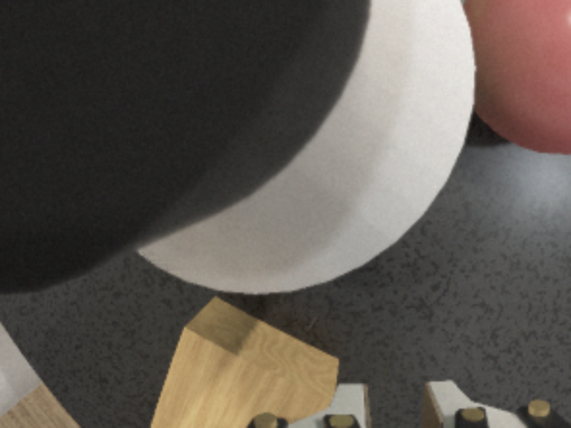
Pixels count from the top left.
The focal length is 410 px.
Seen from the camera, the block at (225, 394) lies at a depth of 12.1 cm.
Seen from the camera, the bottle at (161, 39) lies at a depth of 1.1 cm.
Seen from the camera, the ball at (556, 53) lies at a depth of 6.7 cm.
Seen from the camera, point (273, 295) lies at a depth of 14.3 cm.
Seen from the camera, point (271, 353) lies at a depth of 12.8 cm.
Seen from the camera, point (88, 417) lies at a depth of 17.2 cm.
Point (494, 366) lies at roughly 13.1 cm from the camera.
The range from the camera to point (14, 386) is 35.5 cm.
